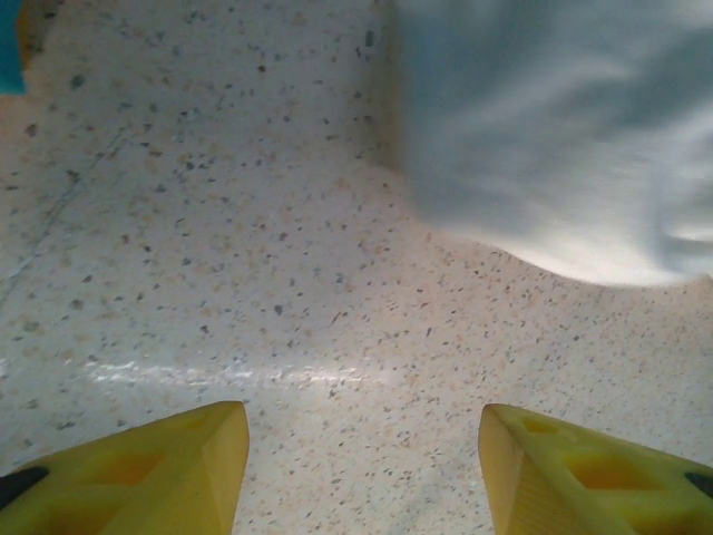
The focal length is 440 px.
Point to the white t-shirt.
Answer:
[535, 144]

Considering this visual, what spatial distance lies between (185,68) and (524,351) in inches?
7.99

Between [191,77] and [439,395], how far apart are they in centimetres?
17.3

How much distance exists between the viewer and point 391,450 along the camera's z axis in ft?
0.691

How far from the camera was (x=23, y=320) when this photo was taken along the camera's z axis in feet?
0.438

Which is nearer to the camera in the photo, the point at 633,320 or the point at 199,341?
the point at 199,341

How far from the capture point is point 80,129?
0.126 m

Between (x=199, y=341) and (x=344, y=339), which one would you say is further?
(x=344, y=339)

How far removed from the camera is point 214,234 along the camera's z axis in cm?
15.0

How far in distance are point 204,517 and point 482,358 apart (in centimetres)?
17.4

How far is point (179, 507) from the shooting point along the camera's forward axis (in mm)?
62

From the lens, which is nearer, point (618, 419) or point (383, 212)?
point (383, 212)

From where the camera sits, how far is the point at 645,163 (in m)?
0.119

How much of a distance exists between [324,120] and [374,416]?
0.430ft

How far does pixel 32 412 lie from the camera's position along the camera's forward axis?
14.2cm

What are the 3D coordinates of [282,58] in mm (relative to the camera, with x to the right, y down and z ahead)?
(-25, -69, 144)

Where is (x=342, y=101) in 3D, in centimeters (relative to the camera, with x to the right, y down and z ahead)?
(-0.5, -5.9, 15.6)

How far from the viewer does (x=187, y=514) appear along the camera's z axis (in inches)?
2.54
